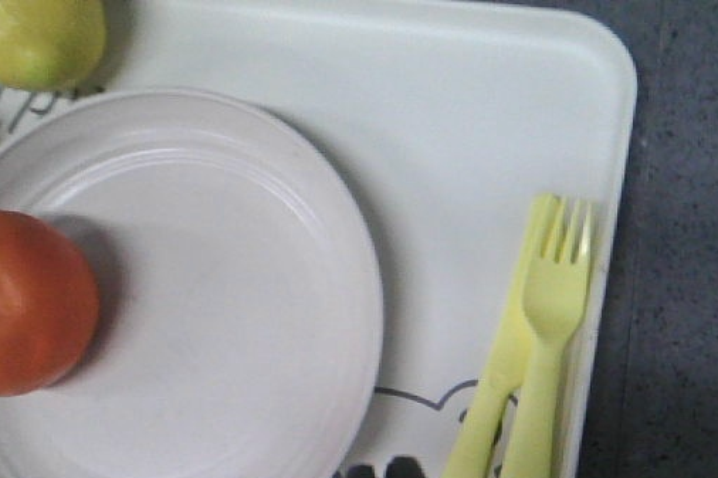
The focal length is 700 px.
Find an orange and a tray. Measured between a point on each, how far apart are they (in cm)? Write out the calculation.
Orange: pixel (7, 301), depth ≈ 24.5 cm
Tray: pixel (440, 128), depth ≈ 29.8 cm
Offset across the image ≈ 17.3 cm
Depth offset = 29.8 − 24.5 = 5.3 cm
Straight-line distance = √(offset across the image² + depth offset²) = √(17.3² + 5.3²) = 18.1 cm
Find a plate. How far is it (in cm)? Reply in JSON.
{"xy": [200, 356], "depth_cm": 28.9}
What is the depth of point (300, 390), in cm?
28.0
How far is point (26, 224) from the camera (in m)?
0.261
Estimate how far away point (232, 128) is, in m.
0.309
